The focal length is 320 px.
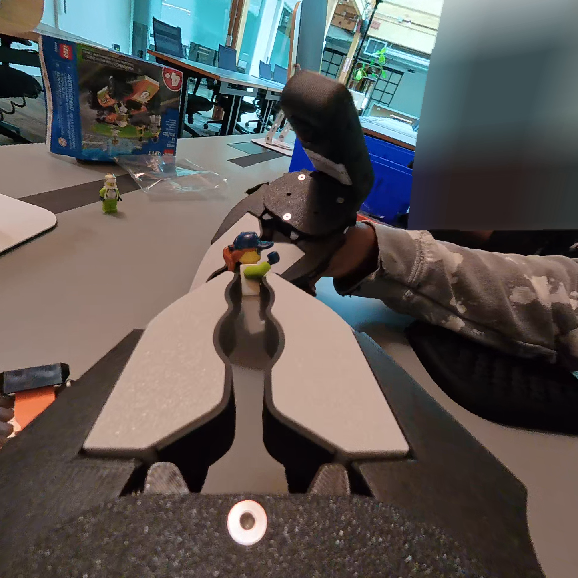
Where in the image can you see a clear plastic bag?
[176,178]

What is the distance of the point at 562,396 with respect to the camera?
32.9 cm

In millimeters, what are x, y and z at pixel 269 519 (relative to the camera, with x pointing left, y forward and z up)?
(3, 48, -36)

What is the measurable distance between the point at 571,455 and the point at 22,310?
1.473 feet

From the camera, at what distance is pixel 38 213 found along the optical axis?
0.306m

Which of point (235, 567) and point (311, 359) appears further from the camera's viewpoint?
point (311, 359)

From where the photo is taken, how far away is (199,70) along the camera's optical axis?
109.05 inches

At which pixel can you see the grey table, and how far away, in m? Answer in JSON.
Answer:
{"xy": [77, 311], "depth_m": 0.226}

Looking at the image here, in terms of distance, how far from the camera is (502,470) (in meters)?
0.069

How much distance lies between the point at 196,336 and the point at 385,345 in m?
0.275

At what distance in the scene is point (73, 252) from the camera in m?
0.282

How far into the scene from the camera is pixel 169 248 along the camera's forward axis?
345 mm

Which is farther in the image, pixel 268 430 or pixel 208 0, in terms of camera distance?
pixel 208 0

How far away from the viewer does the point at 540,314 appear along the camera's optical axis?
1.040ft

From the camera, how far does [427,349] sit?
32.9 centimetres

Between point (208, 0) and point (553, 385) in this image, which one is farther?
point (208, 0)

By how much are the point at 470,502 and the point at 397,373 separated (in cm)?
3.1

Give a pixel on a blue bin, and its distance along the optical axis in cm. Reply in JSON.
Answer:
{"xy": [388, 182], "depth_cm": 70.3}

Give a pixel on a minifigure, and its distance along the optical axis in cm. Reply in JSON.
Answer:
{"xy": [249, 255], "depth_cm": 13.4}

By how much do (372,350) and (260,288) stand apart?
0.162 ft

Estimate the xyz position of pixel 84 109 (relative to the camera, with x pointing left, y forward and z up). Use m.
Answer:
(0.286, 0.425, 0.246)
